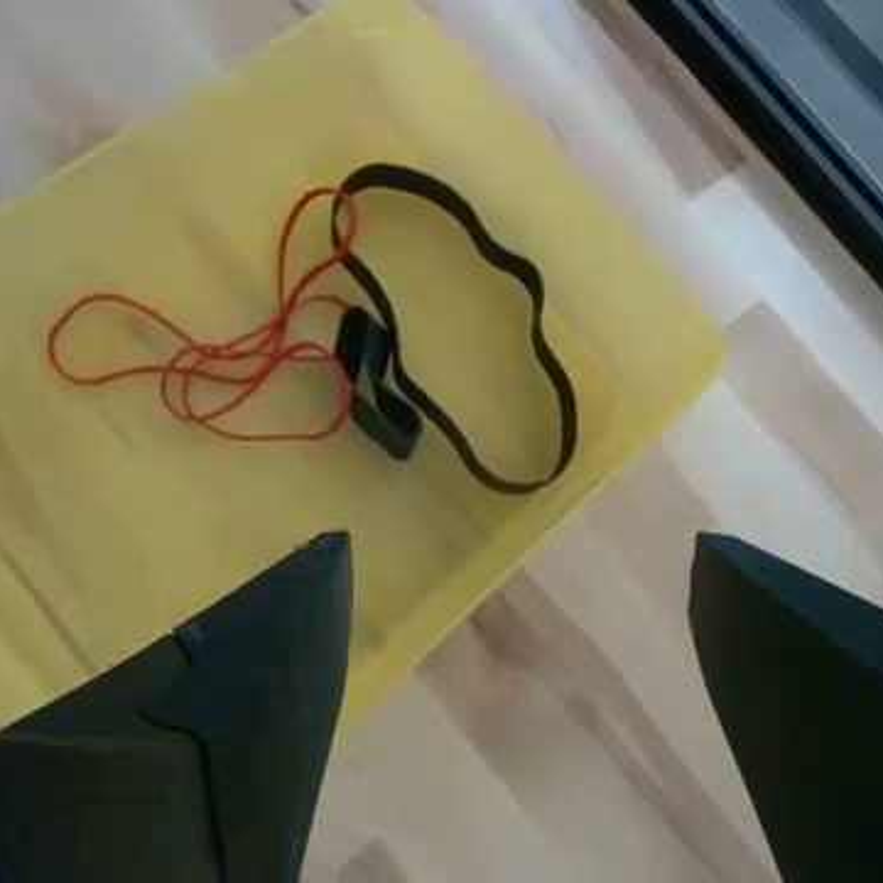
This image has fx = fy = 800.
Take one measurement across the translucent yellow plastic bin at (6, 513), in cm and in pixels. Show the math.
Physical size ≈ 23.3 cm
Edge pixels: (42, 185), (426, 650)
Size in the image = √((426 − 42)² + (650 − 185)²) = 603 px
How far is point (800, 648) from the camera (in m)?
0.079
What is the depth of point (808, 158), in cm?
36.5
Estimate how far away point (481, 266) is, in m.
0.334
